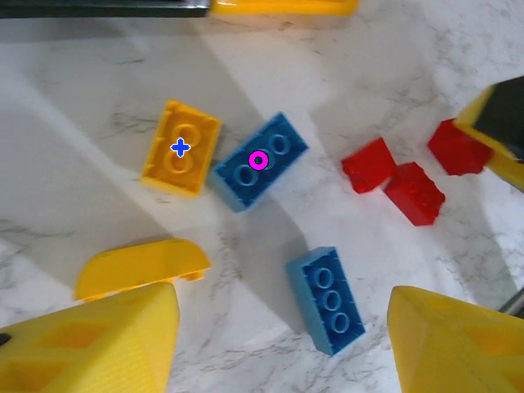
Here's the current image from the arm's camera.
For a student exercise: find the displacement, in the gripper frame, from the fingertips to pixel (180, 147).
left: 0.059 m, up: 0.001 m, forward: 0.111 m
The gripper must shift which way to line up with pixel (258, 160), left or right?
left
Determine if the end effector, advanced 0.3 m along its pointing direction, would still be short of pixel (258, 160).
no
